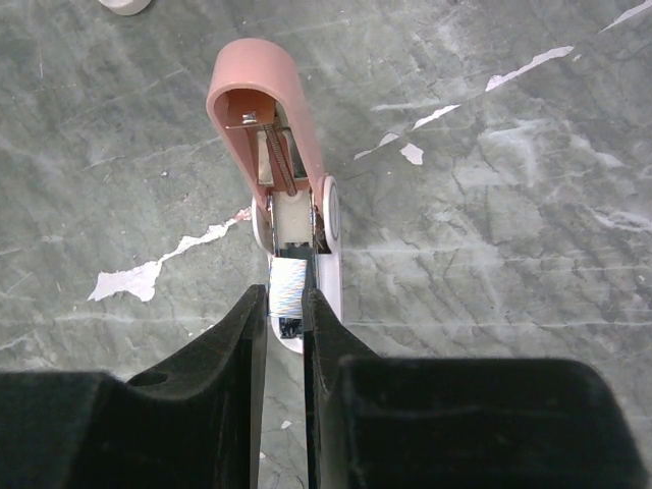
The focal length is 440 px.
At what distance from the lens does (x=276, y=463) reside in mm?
182

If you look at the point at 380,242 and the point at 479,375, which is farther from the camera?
the point at 380,242

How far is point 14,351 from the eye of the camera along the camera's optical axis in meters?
0.20

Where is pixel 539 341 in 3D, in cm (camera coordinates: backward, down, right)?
(-16.2, 3.5, 7.6)

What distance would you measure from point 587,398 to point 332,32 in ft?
0.54

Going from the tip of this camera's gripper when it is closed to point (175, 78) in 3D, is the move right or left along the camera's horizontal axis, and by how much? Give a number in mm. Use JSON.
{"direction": "left", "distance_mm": 49}

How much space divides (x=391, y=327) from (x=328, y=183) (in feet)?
0.20

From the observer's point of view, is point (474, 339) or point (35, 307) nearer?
point (474, 339)

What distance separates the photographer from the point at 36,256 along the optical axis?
19.6 centimetres

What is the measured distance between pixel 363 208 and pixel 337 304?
0.04 m

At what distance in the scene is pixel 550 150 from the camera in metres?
0.16

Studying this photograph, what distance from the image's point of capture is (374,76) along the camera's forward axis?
16.7 centimetres

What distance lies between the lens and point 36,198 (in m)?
0.19

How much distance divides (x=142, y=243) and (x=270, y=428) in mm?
95

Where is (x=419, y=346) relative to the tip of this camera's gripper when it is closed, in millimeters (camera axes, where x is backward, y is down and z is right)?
(-21, 21, 48)

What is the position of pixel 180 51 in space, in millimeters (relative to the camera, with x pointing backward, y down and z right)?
(-179, -80, -60)

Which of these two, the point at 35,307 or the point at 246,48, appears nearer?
the point at 246,48

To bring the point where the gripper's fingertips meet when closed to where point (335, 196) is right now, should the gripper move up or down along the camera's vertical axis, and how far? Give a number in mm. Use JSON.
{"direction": "up", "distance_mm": 35}

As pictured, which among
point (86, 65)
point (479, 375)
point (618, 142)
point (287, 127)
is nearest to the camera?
point (479, 375)

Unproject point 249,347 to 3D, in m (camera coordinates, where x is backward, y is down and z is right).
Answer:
(-0.092, 0.022, -0.016)

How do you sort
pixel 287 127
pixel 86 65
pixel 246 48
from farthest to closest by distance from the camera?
pixel 86 65 → pixel 287 127 → pixel 246 48

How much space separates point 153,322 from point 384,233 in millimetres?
106

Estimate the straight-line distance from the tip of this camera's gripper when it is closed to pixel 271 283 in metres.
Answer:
0.008

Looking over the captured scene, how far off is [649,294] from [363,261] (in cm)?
9.8

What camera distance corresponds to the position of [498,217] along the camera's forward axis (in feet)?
0.53

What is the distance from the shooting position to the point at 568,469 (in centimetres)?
3.0

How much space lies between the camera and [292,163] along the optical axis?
0.451 feet
